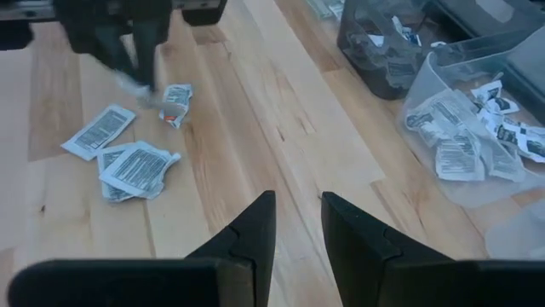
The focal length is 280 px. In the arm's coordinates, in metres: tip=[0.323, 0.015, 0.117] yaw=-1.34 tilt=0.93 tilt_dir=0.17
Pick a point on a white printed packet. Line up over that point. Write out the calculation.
White printed packet: at (100, 131)
Going straight down, the gripper lands at: (270, 266)
Offset right in the picture ≈ -0.165 m
Offset up in the picture ≈ 0.115 m
Picture right, in the arm's axes = (cos(yaw), sin(yaw)) = (cos(-1.34), sin(-1.34)) = (0.229, -0.973)
Picture up, in the arm's axes = (-sin(yaw), cos(yaw)) = (0.973, 0.229)
Move = offset right · picture right + offset up · picture up = -0.165 · (0.229, -0.973) + 0.115 · (0.973, 0.229) = (0.074, 0.187) m
Target = tip + move = (0.323, 0.015) + (0.074, 0.187) = (0.397, 0.202) m
Length of the move = √(0.074² + 0.187²) = 0.201 m
Already lined up (within 0.02 m)? 0.201 ≥ 0.02, so no
